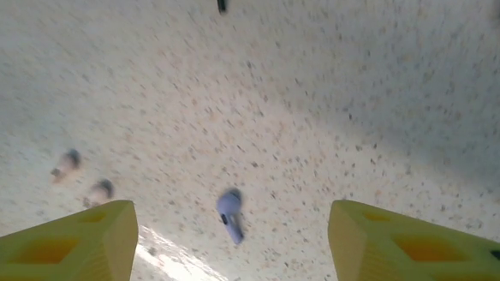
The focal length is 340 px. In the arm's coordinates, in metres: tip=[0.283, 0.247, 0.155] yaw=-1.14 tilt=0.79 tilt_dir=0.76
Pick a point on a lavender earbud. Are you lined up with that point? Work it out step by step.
Lavender earbud: pixel (229, 205)
Where the gripper would land, going straight down: (298, 200)
Gap right in the picture ≈ -0.046 m
Gap up in the picture ≈ -0.003 m
Picture right, in the arm's axes = (cos(yaw), sin(yaw)) = (cos(-1.14), sin(-1.14)) = (0.418, -0.909)
Picture up, in the arm's axes = (-sin(yaw), cos(yaw)) = (0.909, 0.418)
Move = gap right * picture right + gap up * picture up = -0.046 * (0.418, -0.909) + (-0.003) * (0.909, 0.418) = (-0.022, 0.041) m
Goal = tip + move = (0.283, 0.247) + (-0.022, 0.041) = (0.261, 0.288) m
Distance to move = sqrt((-0.022)^2 + 0.041^2) = 0.047 m
Lined up (within 0.02 m)? 0.047 >= 0.02, so no
